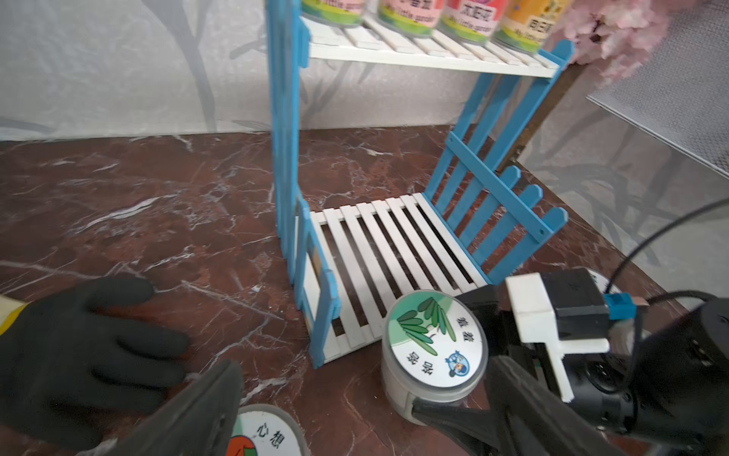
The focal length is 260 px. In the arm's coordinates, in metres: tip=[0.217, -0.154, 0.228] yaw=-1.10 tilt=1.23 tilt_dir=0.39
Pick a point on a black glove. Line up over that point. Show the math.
Black glove: pixel (79, 360)
Spot straight below the gripper: (314, 441)
Gap right in the picture ≈ -0.223 m
Gap up in the picture ≈ 0.049 m
Picture right, in the arm's axes = (cos(yaw), sin(yaw)) = (cos(-1.10), sin(-1.10)) = (0.454, -0.891)
Picture up, in the arm's axes = (-sin(yaw), cos(yaw)) = (0.891, 0.454)
Move = gap right · picture right + gap up · picture up = -0.223 · (0.454, -0.891) + 0.049 · (0.891, 0.454) = (-0.058, 0.221) m
New position = tip + move = (0.217, -0.154) + (-0.058, 0.221) = (0.159, 0.067) m
Distance to move = √((-0.058)² + 0.221²) = 0.228 m
Lined up before moving (within 0.02 m)? 0.228 ≥ 0.02, so no
